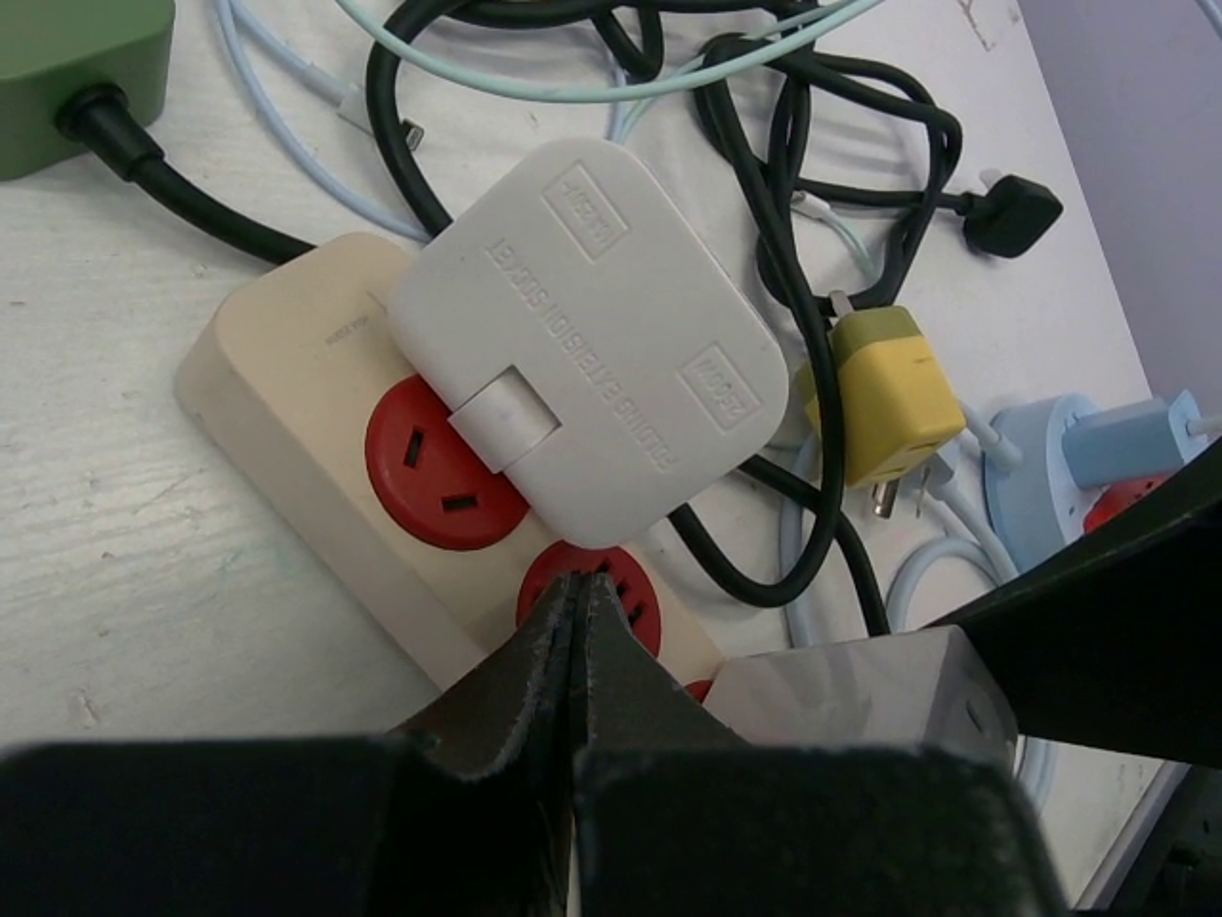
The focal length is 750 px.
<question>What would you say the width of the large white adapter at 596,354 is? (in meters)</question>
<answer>0.055 m</answer>
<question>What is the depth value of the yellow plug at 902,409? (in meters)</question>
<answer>0.215 m</answer>
